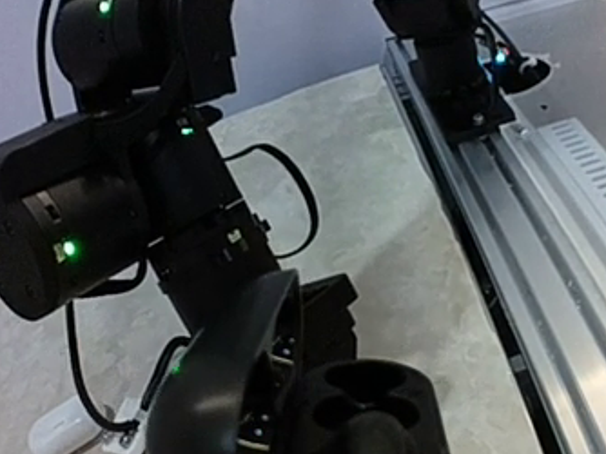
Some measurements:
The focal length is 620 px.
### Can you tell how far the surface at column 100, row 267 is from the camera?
about 23.8cm

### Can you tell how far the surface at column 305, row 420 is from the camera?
about 9.0cm

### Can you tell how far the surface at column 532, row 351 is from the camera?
about 34.5cm

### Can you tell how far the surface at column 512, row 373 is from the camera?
about 34.4cm

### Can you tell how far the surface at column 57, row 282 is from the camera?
about 22.0cm

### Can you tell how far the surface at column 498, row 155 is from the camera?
about 51.8cm

